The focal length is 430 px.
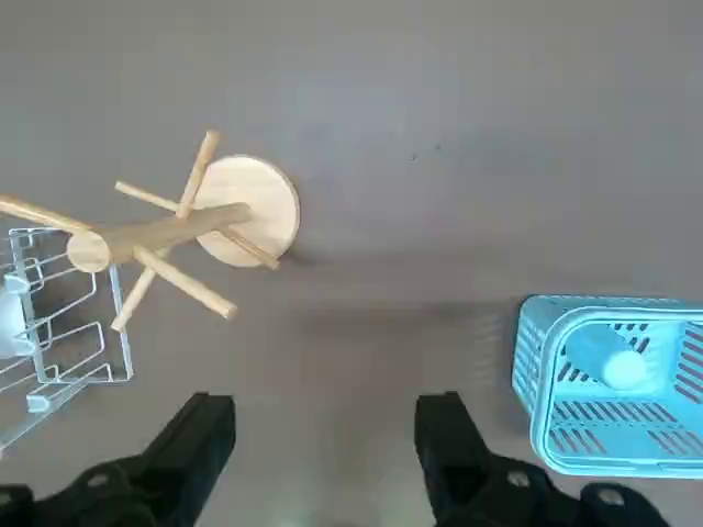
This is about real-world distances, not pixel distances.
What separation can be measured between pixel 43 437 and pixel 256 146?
558 mm

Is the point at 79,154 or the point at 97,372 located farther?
the point at 97,372

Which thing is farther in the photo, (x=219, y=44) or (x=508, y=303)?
(x=508, y=303)

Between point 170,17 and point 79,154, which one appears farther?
point 79,154

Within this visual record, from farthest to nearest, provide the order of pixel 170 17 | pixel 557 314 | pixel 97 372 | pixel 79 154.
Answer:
pixel 97 372
pixel 79 154
pixel 170 17
pixel 557 314

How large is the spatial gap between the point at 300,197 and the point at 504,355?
1.215 feet

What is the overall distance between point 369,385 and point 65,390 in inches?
15.76

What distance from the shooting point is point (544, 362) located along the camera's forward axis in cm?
47.2

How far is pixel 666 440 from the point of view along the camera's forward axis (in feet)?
1.770

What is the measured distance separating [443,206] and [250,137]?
271 millimetres

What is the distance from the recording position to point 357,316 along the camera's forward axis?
608 millimetres

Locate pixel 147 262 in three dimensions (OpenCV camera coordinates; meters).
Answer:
(-0.132, -0.003, 0.270)

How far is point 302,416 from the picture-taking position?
64.1cm

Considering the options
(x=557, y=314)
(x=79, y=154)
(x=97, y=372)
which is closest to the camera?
(x=557, y=314)

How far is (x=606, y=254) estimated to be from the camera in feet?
1.924

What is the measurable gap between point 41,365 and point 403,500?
1.907ft

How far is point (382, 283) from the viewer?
59.7 centimetres

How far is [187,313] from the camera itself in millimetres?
608

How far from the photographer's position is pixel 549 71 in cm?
53.7

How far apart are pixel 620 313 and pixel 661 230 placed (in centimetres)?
21.6

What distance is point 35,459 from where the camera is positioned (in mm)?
660

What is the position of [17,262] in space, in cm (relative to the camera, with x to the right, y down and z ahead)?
(-43.7, -0.6, 54.4)

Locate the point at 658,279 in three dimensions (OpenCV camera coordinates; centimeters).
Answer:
(42.8, 1.6, 59.4)
